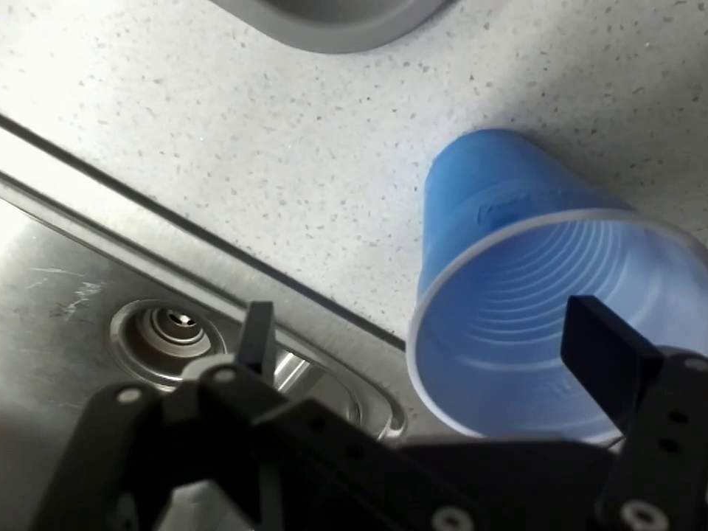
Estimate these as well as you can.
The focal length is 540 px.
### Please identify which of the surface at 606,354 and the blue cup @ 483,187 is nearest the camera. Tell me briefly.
The closer one is the surface at 606,354.

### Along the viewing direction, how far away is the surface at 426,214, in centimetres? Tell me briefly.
Its depth is about 21.9 cm.

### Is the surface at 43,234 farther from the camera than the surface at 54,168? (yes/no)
Yes

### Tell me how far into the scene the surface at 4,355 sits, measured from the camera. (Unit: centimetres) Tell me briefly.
Somewhere near 48.2 cm.

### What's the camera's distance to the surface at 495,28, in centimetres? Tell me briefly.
22.5 cm or so.

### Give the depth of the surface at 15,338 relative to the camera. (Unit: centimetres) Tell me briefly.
Looks like 47.1 cm.

